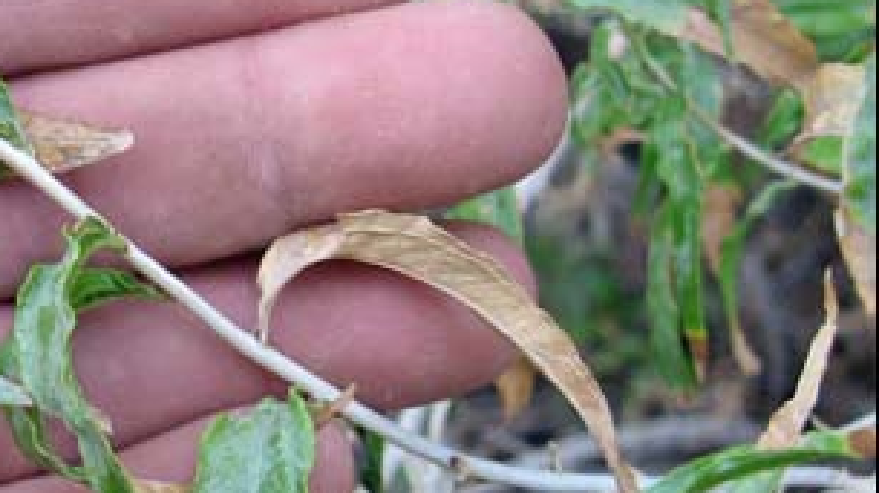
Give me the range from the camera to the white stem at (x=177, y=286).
I'd estimate 264 millimeters.
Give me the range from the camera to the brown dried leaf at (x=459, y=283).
I'd estimate 264 millimeters.
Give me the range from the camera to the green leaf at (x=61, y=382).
I'd estimate 248 millimeters.
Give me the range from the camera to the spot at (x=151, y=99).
I'd estimate 278 millimeters.
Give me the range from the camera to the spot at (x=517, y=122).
I'd estimate 276 millimeters.
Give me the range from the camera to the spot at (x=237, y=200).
I'd estimate 277 millimeters.
